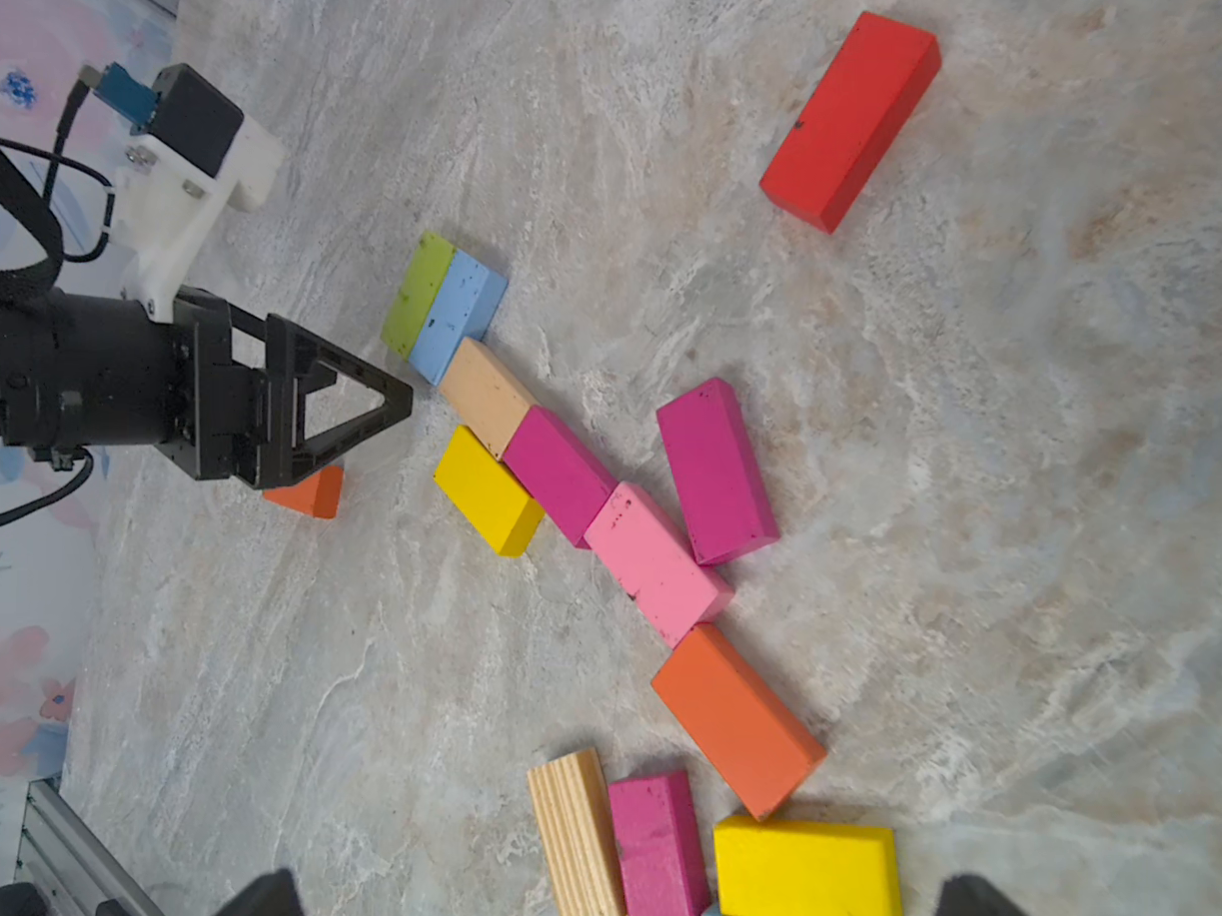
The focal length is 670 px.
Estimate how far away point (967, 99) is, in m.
0.23
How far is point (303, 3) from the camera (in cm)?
48.4
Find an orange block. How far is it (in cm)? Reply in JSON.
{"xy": [762, 748], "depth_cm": 22.9}
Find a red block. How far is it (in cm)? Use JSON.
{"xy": [882, 70], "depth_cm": 22.9}
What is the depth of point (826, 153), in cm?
23.9
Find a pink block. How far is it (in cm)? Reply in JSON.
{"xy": [702, 424], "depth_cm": 25.5}
